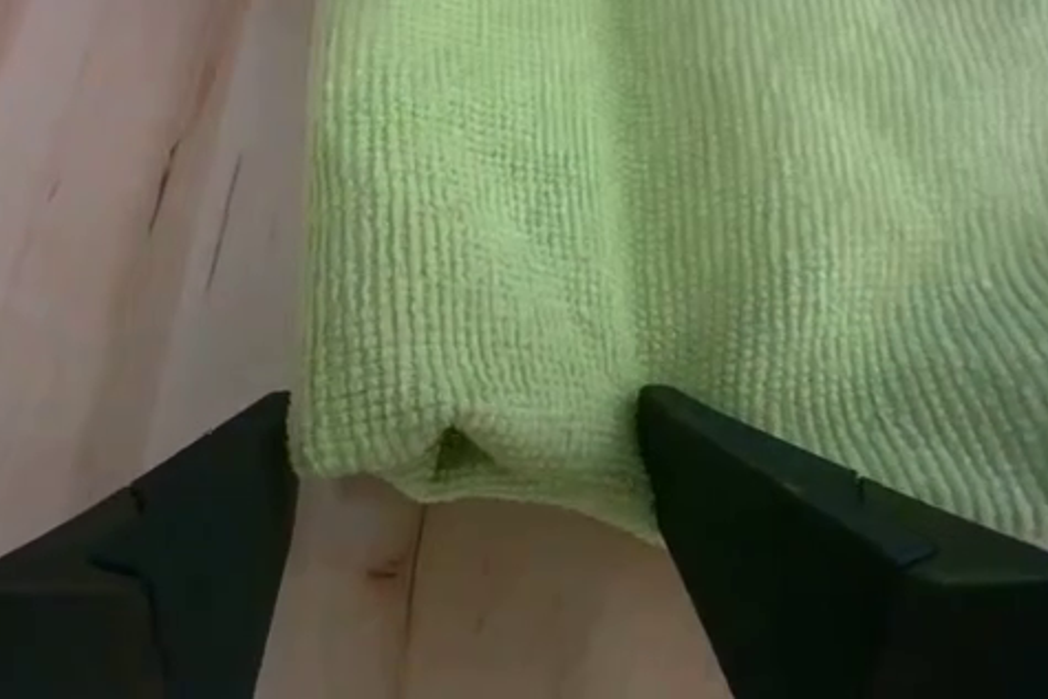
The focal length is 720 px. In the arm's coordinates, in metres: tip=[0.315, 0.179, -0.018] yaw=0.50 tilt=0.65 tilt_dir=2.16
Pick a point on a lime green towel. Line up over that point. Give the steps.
Lime green towel: pixel (724, 133)
Going straight down, the gripper lands at: (488, 420)
Gap right in the image ≈ 0.040 m
Gap up in the image ≈ 0.048 m
Image right, in the arm's axes = (cos(yaw), sin(yaw)) = (cos(0.50), sin(0.50)) = (0.878, 0.479)
Image up, in the arm's axes = (-sin(yaw), cos(yaw)) = (-0.479, 0.878)
Move = gap right · image right + gap up · image up = 0.040 · (0.878, 0.479) + 0.048 · (-0.479, 0.878) = (0.012, 0.061) m
Target = tip + move = (0.315, 0.179) + (0.012, 0.061) = (0.327, 0.240) m
Distance to move = √(0.012² + 0.061²) = 0.062 m
Lined up before the move (within 0.02 m)? 0.062 ≥ 0.02, so no
